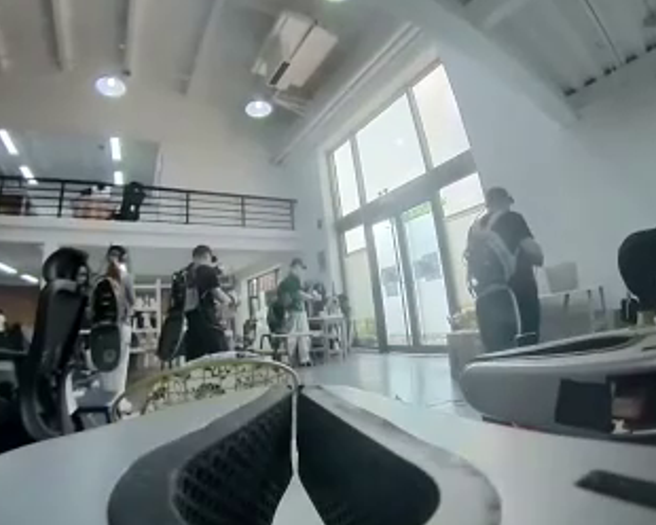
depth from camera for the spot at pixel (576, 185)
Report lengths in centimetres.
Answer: Roughly 277.6 cm
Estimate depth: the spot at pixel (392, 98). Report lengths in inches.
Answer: Roughly 206.2 in
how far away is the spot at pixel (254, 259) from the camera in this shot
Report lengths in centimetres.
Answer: Roughly 670.5 cm
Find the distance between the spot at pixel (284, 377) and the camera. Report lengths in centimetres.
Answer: Roughly 81.8 cm
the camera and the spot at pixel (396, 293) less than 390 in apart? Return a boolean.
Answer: True
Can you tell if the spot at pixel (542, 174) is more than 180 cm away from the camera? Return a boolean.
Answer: True
